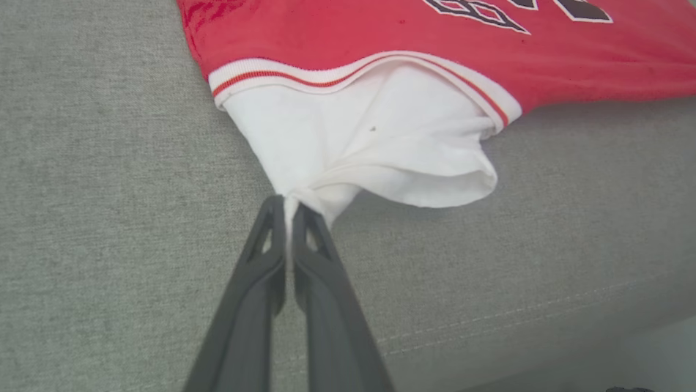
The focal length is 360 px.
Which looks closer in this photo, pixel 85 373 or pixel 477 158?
pixel 85 373

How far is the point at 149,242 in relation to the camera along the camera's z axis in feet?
0.48

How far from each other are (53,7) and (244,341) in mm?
222

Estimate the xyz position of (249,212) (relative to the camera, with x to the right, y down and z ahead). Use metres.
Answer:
(-0.046, 0.008, 0.164)

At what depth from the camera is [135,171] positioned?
15.3cm

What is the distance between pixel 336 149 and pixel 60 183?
4.89 inches

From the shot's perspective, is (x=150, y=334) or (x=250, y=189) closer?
(x=150, y=334)

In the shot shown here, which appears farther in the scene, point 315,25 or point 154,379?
point 315,25

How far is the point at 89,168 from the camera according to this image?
5.80 inches

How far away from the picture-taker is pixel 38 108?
0.15 meters

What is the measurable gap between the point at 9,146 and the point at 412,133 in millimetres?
184

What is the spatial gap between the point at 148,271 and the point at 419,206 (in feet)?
0.43

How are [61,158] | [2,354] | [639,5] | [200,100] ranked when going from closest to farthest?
[2,354] → [61,158] → [200,100] → [639,5]

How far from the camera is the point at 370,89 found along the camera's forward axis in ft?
0.61

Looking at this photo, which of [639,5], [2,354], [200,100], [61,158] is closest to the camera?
[2,354]

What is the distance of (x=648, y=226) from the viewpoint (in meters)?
0.23

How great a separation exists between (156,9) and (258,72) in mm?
80

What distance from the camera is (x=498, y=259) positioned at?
196 mm

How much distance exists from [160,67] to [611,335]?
29.1 cm

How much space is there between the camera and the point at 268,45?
185mm

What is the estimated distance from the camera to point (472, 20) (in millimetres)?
243

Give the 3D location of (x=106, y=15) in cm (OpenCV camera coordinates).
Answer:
(-13.3, -10.0, 17.7)

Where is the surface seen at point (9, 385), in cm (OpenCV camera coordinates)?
(-12.3, 7.0, 11.5)
